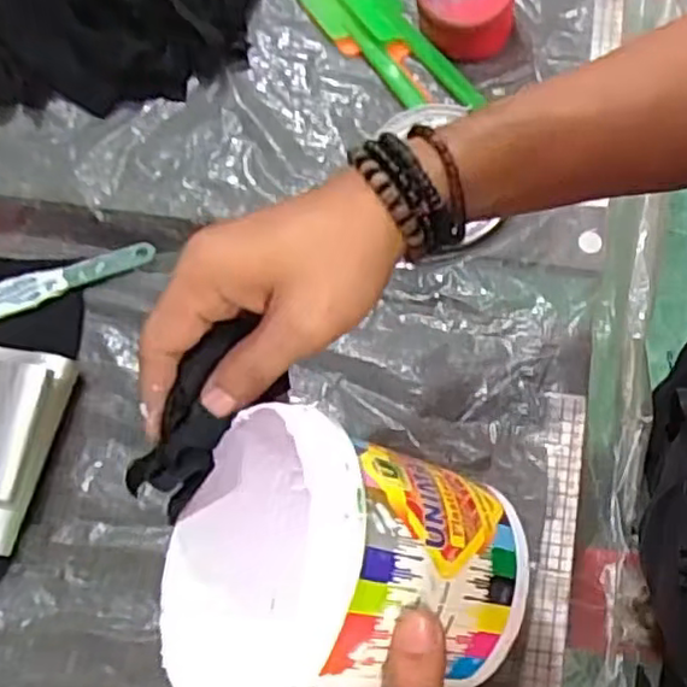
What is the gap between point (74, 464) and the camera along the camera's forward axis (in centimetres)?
64.7

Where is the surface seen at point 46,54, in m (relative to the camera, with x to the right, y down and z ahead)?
(-0.257, -0.260, 0.783)

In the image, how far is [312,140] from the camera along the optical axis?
732 millimetres

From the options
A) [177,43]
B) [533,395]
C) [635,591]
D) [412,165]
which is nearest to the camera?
[412,165]

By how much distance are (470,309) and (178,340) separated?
338 millimetres

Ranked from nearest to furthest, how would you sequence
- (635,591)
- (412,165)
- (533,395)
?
(412,165) < (635,591) < (533,395)

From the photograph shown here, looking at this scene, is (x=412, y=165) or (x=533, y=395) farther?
(x=533, y=395)

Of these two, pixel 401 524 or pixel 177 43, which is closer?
pixel 401 524

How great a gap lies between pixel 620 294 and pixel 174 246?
400 mm

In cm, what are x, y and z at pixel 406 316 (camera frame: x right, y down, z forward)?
(5.8, -2.2, 64.5)

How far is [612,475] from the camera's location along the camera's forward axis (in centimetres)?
60.2

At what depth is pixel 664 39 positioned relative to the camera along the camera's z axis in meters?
0.356

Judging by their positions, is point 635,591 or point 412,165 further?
point 635,591

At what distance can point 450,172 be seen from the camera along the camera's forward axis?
339 millimetres

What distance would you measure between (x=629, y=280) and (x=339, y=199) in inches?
15.36

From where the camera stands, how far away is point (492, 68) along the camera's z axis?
2.409ft

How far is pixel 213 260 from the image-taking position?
33.9cm

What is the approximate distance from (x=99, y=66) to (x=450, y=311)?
0.401m

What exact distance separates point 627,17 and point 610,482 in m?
0.455

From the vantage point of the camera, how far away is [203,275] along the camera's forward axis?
1.125ft

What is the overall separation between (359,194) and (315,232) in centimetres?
2.6

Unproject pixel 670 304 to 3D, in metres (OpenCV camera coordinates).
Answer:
(0.704, -0.087, 1.525)

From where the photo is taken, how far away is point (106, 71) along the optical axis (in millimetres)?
773
